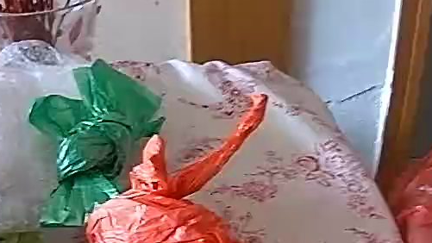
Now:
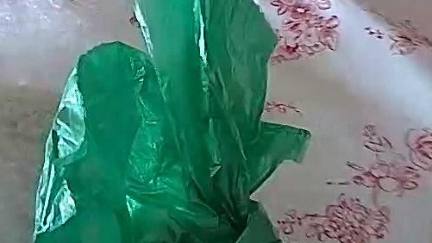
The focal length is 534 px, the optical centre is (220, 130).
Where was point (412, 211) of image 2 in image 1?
[291, 188]
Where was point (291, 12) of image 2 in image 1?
[230, 93]
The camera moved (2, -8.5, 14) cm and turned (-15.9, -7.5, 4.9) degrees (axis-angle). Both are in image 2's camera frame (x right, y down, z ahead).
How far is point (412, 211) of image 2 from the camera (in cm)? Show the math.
In image 1: (291, 188)
Lens distortion: too large to triangulate
Estimated depth ≈ 16.5 cm
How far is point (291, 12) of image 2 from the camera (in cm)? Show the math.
In image 1: (230, 93)
Lens distortion: small
Corrected for the turn = (230, 93) rotated by (15.9, 7.5, -4.9) degrees = (294, -68)
Disparity in y = -68 - 12 = -80 px
Pixels from centre = -68 - 130 = -198 px
Depth = (focal length × move down - pixels from centre × move ahead) / disparity = (534 × (-8.5) - (-198) × 14) / (-80) = (-4539 - (-2772)) / (-80) = -1767 / (-80) = 22.1 cm
